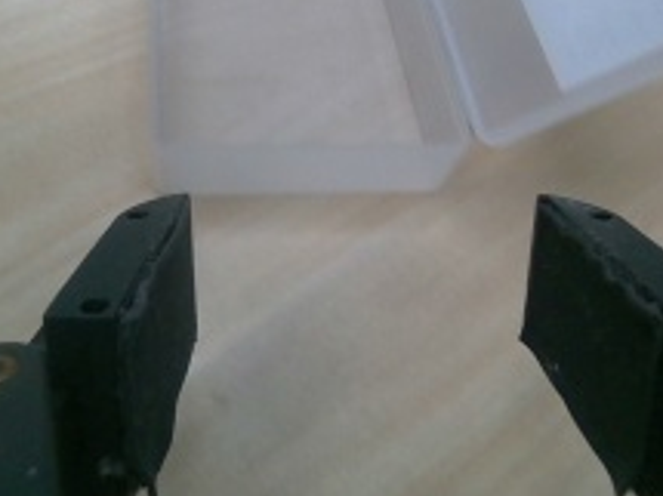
With pixel (393, 251) set to zero depth, pixel (285, 10) sits at 3.2 centimeters.
